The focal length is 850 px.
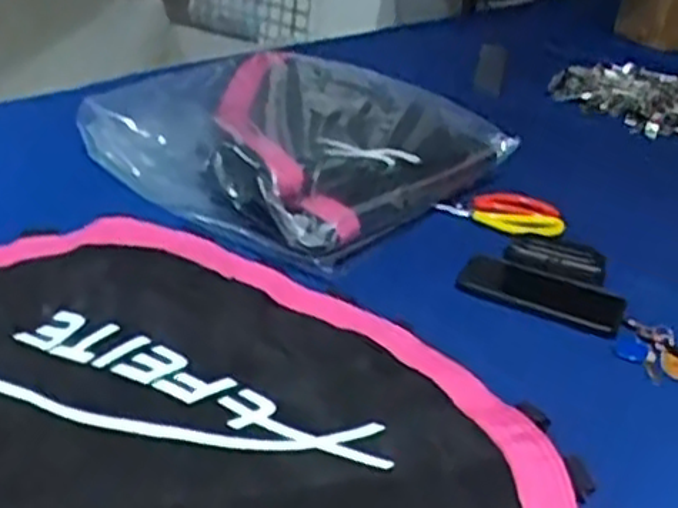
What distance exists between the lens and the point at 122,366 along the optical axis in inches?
27.10

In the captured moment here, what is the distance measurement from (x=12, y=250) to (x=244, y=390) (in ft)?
0.985

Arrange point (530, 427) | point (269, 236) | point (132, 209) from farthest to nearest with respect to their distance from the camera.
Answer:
point (132, 209) > point (269, 236) > point (530, 427)

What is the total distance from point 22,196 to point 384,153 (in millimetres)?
433

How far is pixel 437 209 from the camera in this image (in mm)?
1042

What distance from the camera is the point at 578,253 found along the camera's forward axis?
0.968m

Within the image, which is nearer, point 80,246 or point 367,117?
point 80,246

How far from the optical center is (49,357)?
696mm

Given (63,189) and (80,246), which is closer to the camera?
(80,246)

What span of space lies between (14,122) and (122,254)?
332 millimetres

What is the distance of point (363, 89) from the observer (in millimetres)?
1033

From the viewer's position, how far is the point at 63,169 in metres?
1.025

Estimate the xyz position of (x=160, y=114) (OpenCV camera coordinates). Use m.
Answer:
(-0.216, -0.169, 1.039)

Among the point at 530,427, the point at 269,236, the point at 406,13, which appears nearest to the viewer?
the point at 530,427

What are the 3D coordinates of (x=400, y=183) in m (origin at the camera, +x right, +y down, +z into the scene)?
(0.070, -0.080, 0.965)

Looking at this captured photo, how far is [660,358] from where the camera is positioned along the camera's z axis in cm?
81.0

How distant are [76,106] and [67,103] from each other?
0.013 metres

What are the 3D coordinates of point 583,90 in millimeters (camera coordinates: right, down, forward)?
(444, -297, 1528)

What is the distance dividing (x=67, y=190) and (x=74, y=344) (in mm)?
359

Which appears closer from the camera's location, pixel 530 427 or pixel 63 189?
pixel 530 427

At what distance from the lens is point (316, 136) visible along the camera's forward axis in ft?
3.159

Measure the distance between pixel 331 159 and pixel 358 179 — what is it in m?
0.037

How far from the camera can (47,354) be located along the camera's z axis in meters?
0.701
